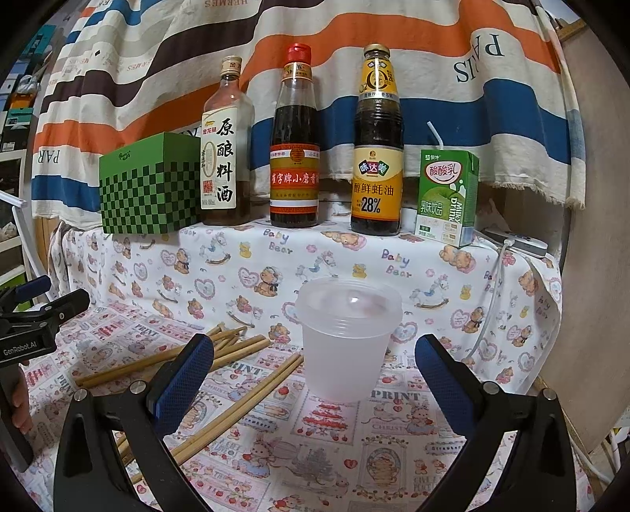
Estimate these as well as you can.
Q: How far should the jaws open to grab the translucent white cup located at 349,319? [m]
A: 0.073 meters.
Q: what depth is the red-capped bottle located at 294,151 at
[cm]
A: 25.7 centimeters.
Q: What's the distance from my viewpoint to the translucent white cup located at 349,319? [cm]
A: 18.0 centimeters.
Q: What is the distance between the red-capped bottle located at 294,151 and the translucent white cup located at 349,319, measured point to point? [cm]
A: 19.5 centimeters.
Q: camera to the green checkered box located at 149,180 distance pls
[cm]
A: 24.4 centimeters.
